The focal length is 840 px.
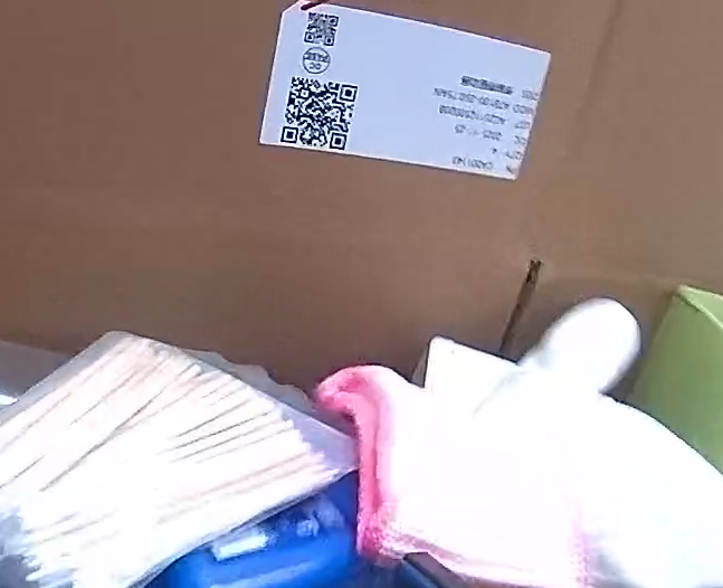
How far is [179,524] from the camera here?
15.5 centimetres

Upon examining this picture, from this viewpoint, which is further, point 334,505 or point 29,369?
point 29,369

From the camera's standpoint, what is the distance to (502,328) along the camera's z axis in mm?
275

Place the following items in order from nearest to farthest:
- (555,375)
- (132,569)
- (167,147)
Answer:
(132,569)
(167,147)
(555,375)

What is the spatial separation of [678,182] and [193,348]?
0.561 ft

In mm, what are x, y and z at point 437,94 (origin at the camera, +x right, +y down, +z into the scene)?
(22, -55, 228)

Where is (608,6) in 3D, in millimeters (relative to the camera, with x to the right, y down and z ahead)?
(76, -85, 232)

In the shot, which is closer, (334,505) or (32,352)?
(334,505)

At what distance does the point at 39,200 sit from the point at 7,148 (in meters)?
0.017

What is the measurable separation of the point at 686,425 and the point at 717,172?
0.286ft

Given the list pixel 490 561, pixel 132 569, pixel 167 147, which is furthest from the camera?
pixel 167 147

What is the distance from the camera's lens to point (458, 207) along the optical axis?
0.248m

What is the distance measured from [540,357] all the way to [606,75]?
88mm

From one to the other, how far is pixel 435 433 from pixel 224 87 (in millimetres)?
101

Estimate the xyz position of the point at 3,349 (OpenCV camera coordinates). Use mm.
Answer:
(-99, 15, 217)

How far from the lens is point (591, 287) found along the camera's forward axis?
0.279 m

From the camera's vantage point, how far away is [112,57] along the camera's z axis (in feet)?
0.642

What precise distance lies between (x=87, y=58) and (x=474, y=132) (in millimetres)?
110

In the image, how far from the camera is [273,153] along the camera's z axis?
222mm

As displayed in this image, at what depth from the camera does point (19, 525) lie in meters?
0.137

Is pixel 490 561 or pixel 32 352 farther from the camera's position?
pixel 32 352

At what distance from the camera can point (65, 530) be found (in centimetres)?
14.1

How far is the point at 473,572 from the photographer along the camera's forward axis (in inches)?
6.47
